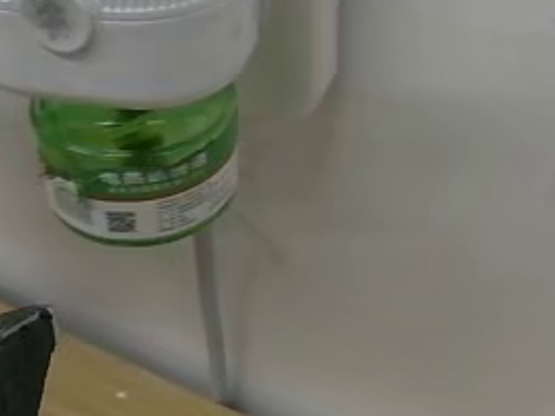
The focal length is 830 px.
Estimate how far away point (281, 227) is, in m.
0.306
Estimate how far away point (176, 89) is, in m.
0.148
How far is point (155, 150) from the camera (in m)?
0.174
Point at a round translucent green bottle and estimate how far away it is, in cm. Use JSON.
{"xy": [138, 178], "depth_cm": 17.6}
